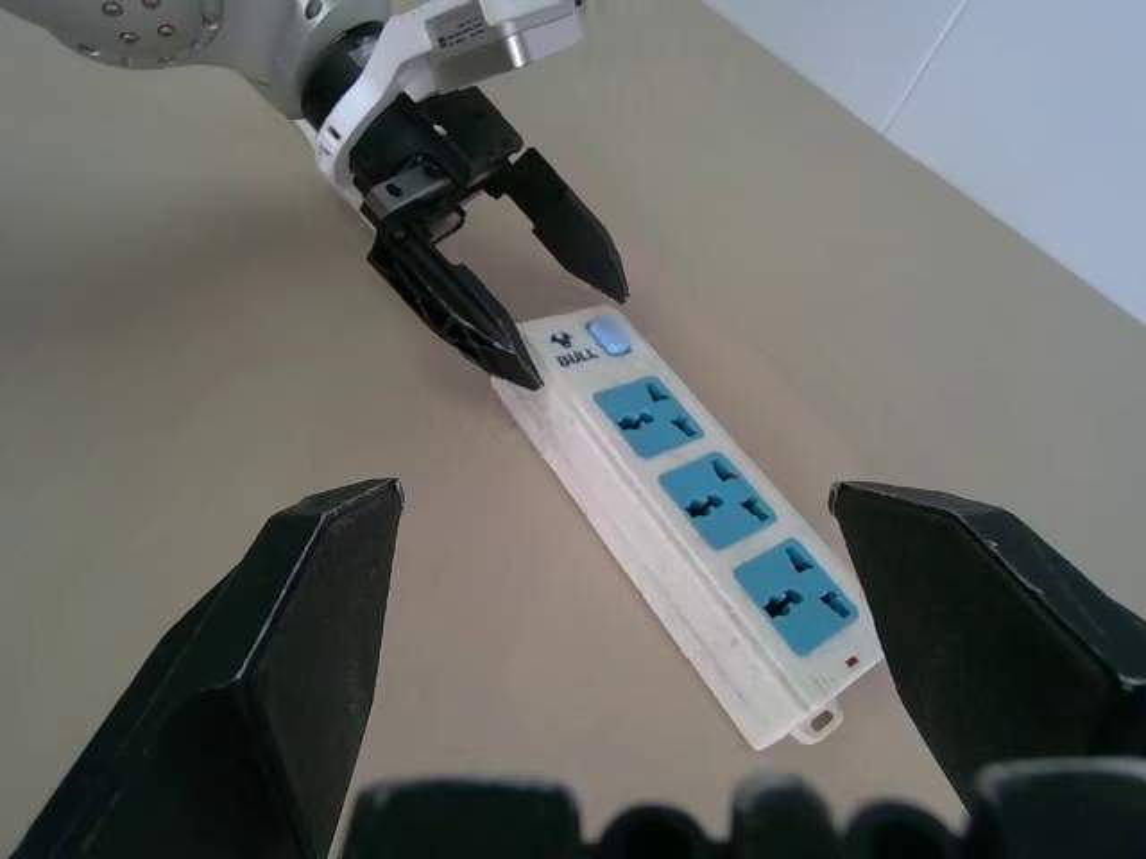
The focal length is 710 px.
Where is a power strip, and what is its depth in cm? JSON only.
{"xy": [742, 582], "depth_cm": 24.0}
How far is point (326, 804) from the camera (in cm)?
7.1
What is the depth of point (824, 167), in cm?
56.1
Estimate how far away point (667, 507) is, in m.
0.25
